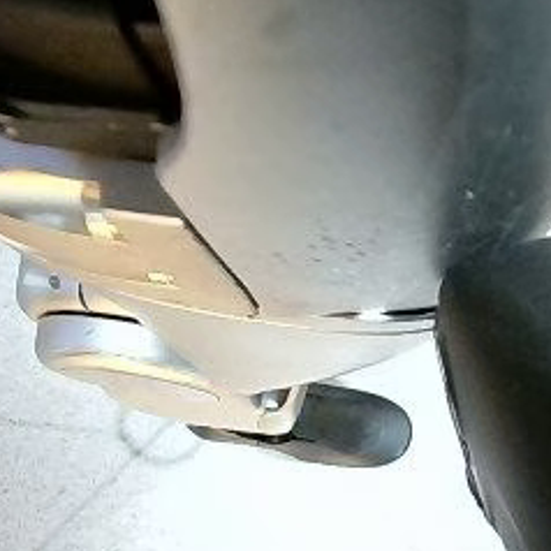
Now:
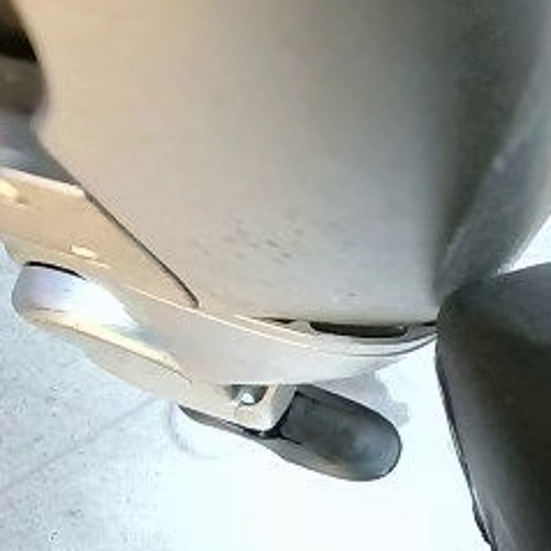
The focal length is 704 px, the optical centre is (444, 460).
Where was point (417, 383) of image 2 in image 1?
[415, 357]
